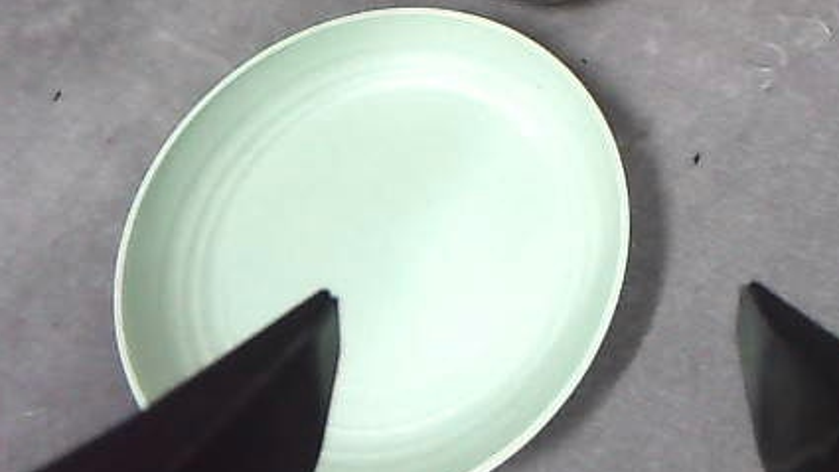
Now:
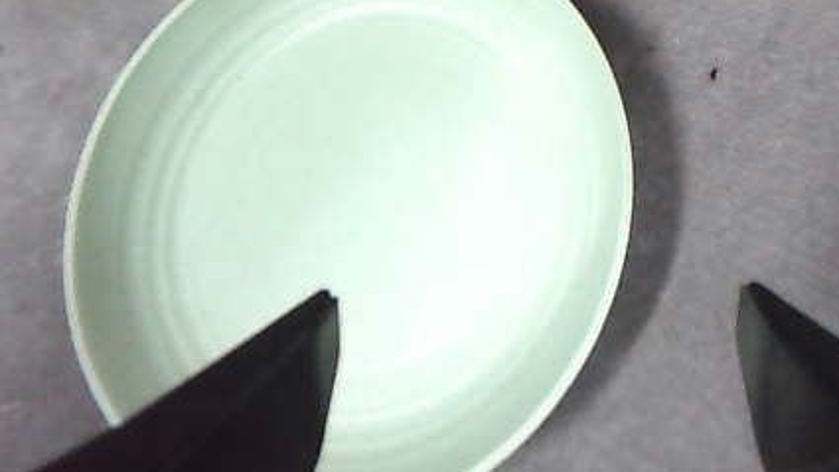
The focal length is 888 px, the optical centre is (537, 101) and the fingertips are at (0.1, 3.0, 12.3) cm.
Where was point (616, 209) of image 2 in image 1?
[613, 256]
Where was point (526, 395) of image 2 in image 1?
[521, 414]
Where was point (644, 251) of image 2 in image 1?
[631, 301]
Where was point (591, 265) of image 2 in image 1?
[587, 303]
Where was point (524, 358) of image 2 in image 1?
[522, 383]
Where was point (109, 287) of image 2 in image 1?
[150, 304]
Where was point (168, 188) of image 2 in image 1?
[211, 223]
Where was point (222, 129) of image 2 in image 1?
[263, 176]
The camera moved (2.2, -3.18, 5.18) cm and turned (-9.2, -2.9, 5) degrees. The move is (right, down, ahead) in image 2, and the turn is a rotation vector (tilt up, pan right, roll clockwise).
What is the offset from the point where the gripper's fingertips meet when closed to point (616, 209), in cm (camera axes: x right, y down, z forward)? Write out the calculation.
In image 1: (613, 256)
Lens distortion: small
Without the rotation = (613, 256) rotated by (9.2, 2.9, -5) degrees = (664, 103)
Disparity in y = 103 - 209 = -106 px
Pixels from centre = 103 - 101 = 2 px
Depth = (focal length * move down - pixels from centre * move ahead) / disparity = (888 * (-3.18) - 2 * 5.18) / (-106) = (-2823.84 - 10.36) / (-106) = -2834.2 / (-106) = 26.7 cm
Right of the camera = (x - centre x) * depth / focal length = (616 - 537) * 26.7 / 888 = 2.4 cm
Down from the camera = (y - centre y) * depth / focal length = (209 - 101) * 26.7 / 888 = 3.2 cm
From the fingertips = (right, down, depth) - fingertips = (2.4, 3.2, 26.7) - (0.1, 3.0, 12.3) = (2.3, 0.2, 14.4) cm
Would the fingertips close on that exact spot? no
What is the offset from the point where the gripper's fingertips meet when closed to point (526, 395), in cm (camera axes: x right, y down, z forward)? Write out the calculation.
In image 1: (521, 414)
Lens distortion: small
Without the rotation = (521, 414) rotated by (9.2, 2.9, -5) degrees = (586, 260)
Disparity in y = 260 - 395 = -135 px
Pixels from centre = 260 - 101 = 159 px
Depth = (focal length * move down - pixels from centre * move ahead) / disparity = (888 * (-3.18) - 159 * 5.18) / (-135) = (-2823.84 - 823.62) / (-135) = -3647.46 / (-135) = 27.0 cm
Right of the camera = (x - centre x) * depth / focal length = (526 - 537) * 27.0 / 888 = -0.3 cm
Down from the camera = (y - centre y) * depth / focal length = (395 - 101) * 27.0 / 888 = 8.9 cm
From the fingertips = (right, down, depth) - fingertips = (-0.3, 8.9, 27.0) - (0.1, 3.0, 12.3) = (-0.4, 5.9, 14.7) cm
Would the fingertips close on that exact spot? no
